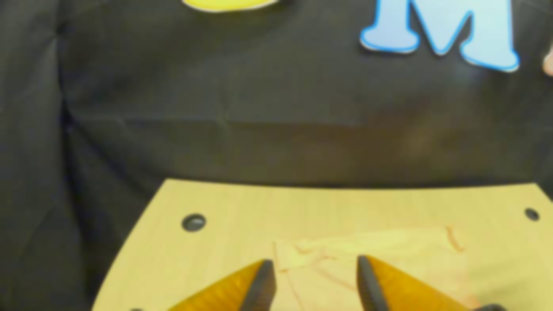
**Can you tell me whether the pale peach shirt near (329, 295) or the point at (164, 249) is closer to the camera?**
The pale peach shirt near (329, 295)

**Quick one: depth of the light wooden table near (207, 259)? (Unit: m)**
0.370 metres

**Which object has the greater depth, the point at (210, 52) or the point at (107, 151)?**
The point at (107, 151)

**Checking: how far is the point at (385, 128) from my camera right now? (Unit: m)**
0.385 metres

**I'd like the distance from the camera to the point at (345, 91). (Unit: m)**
0.365 metres

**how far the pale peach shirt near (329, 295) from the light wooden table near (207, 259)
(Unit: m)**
0.199 metres

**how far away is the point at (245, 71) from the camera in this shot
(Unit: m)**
0.376 metres

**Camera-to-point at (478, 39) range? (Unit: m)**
0.252 metres

